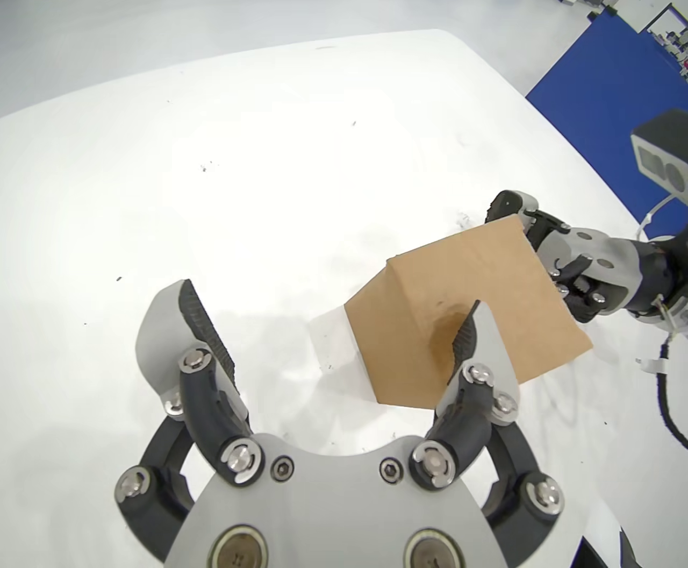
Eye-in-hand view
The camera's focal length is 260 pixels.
Query: The point at (257, 58) and the point at (108, 537): distance (mm)?
Result: Approx. 438mm
Query: Of the carton at pixel (485, 280) and the point at (579, 487), which is a longer way from the camera?
Result: The point at (579, 487)
Query: Distance of the point at (108, 537) from camera < 70mm? Write 1 for yes and 0 for no.
Result: 0
